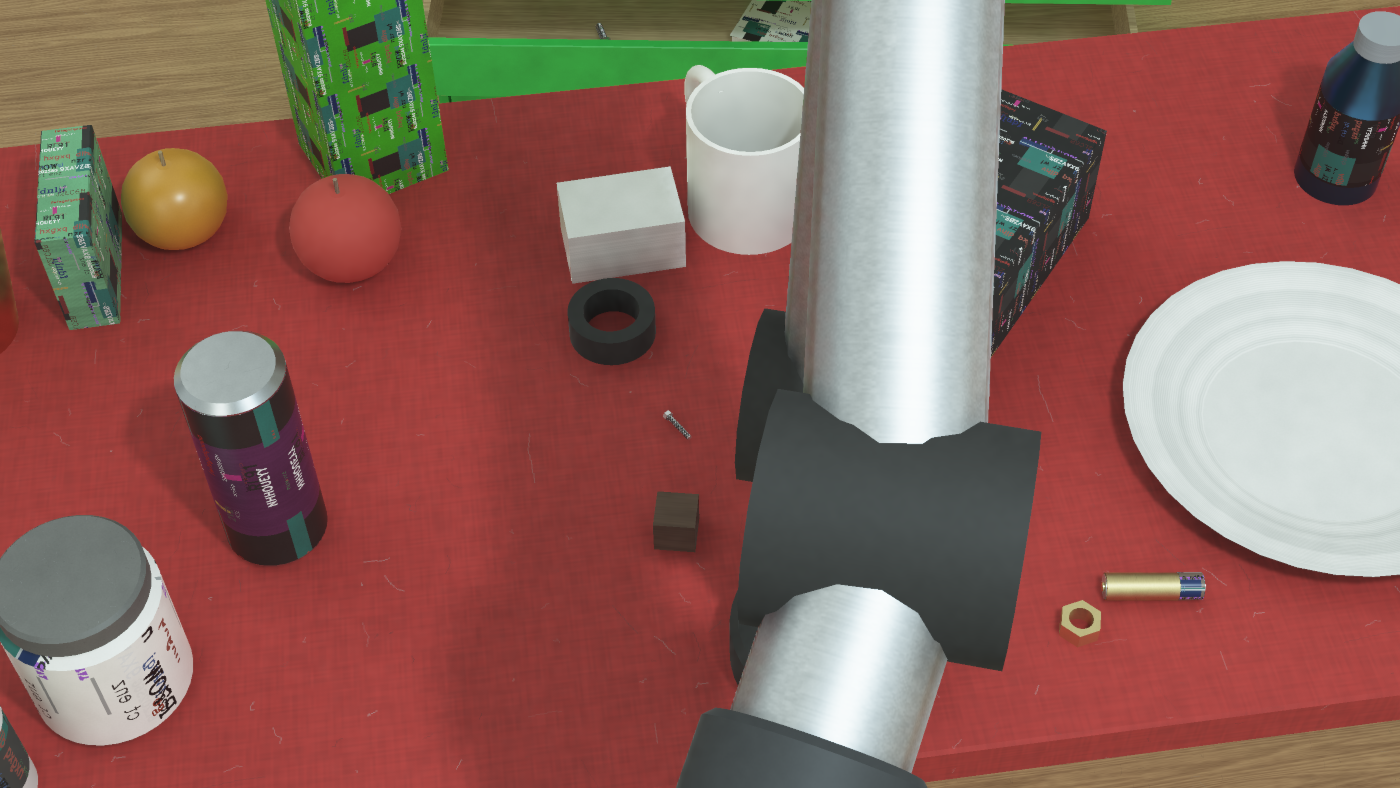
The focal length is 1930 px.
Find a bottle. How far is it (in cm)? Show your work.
Pixel: (1354, 116)
Opposite edges: (1328, 203), (1389, 12)
Size in the image = sqrt((1389 - 1328)^2 + (203 - 12)^2) = 201 px
Actual size ≈ 12.2 cm
Depth = focal length * actual size / size in the image = 1930 * 12.2 / 201 = 117.1 cm
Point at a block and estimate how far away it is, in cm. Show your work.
Pixel: (676, 521)
Opposite edges: (674, 550), (678, 493)
Size in the image = sqrt((678 - 674)^2 + (550 - 493)^2) = 57 px
Actual size ≈ 3.0 cm
Depth = focal length * actual size / size in the image = 1930 * 3.0 / 57 = 101.6 cm
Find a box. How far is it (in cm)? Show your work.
Pixel: (79, 227)
Opposite edges: (78, 126), (78, 328)
Size in the image = 328 - 126 = 202 px
Actual size ≈ 11.6 cm
Depth = focal length * actual size / size in the image = 1930 * 11.6 / 202 = 110.8 cm
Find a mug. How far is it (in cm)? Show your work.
Pixel: (739, 182)
Opposite edges: (735, 253), (745, 68)
Size in the image = sqrt((745 - 735)^2 + (253 - 68)^2) = 185 px
Actual size ≈ 10.8 cm
Depth = focal length * actual size / size in the image = 1930 * 10.8 / 185 = 112.7 cm
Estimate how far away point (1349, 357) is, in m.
1.08
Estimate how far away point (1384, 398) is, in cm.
106.5
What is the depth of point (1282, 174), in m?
1.18
